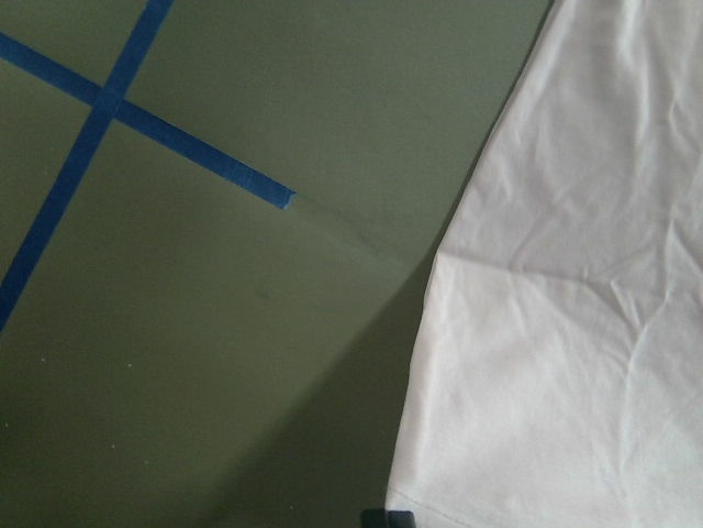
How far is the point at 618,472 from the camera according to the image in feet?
0.814

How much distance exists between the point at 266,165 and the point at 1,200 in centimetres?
12.2

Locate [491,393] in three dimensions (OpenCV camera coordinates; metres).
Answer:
(0.066, 0.060, 0.242)

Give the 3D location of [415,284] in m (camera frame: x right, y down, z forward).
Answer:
(0.030, 0.008, 0.239)

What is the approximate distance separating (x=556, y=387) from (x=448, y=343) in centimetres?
5.6

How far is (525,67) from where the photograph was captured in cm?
23.4

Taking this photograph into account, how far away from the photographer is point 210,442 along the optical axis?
0.798ft

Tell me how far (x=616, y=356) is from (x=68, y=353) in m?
0.259

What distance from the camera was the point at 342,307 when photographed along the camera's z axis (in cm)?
24.0

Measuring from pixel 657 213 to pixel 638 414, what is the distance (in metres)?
0.096

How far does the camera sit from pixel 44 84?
0.230 m

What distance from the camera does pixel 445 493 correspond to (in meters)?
0.244

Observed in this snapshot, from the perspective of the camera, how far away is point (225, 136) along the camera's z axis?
234 millimetres

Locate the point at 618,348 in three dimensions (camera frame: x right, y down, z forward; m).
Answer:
(0.128, 0.039, 0.244)

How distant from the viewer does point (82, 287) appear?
0.776 ft

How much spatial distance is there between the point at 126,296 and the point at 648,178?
0.248 meters

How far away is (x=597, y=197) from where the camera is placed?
23.7 centimetres

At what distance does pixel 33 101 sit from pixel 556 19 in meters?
0.240
